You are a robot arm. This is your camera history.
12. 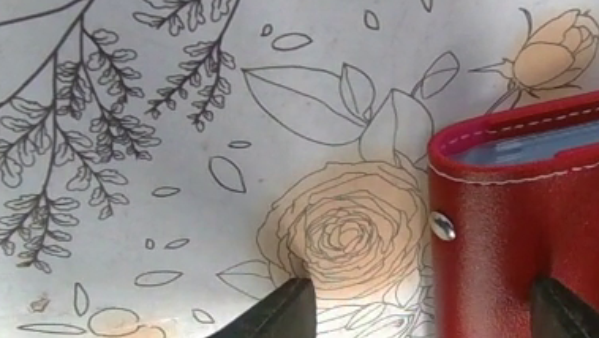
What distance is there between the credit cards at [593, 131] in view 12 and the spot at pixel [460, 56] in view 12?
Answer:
They're about 3.1 centimetres apart.
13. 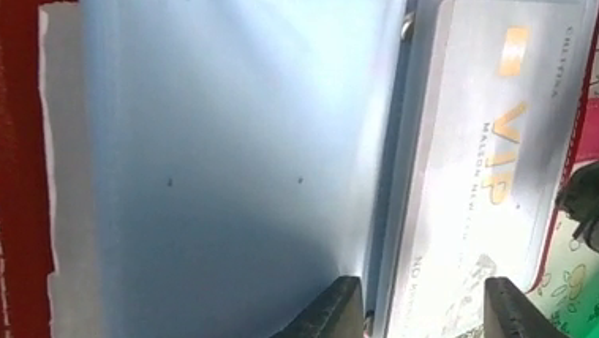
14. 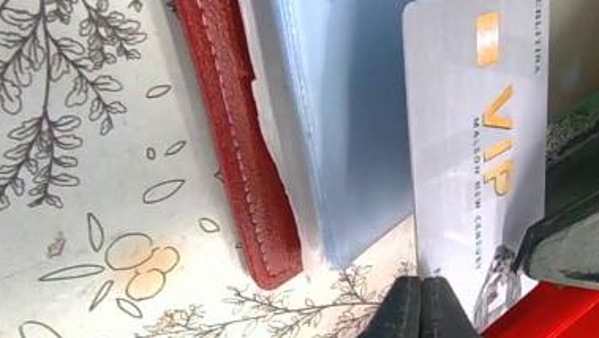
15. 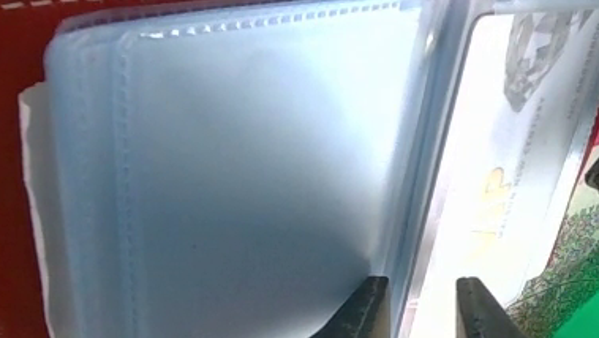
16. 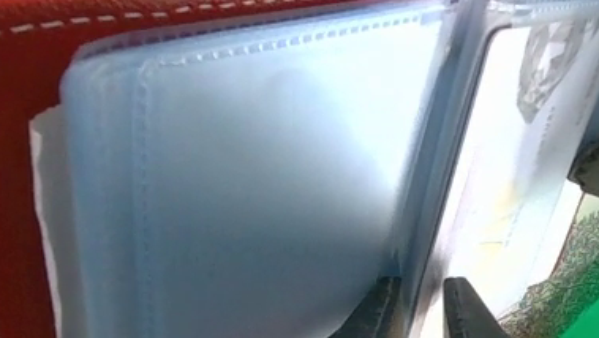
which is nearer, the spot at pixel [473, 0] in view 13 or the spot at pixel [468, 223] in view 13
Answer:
It's the spot at pixel [473, 0] in view 13.
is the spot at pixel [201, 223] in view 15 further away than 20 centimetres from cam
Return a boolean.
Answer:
false
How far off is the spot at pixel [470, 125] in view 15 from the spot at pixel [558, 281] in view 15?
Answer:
roughly 12.3 centimetres
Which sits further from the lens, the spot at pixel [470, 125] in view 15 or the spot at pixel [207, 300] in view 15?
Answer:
I think the spot at pixel [470, 125] in view 15.
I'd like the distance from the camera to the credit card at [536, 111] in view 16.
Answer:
Estimated at 14.1 centimetres.
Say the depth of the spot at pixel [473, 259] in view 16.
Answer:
That's 15.5 centimetres.
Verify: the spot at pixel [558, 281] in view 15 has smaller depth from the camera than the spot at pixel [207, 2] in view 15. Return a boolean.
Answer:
false
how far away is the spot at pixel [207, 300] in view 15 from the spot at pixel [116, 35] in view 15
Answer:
Roughly 4.7 centimetres.
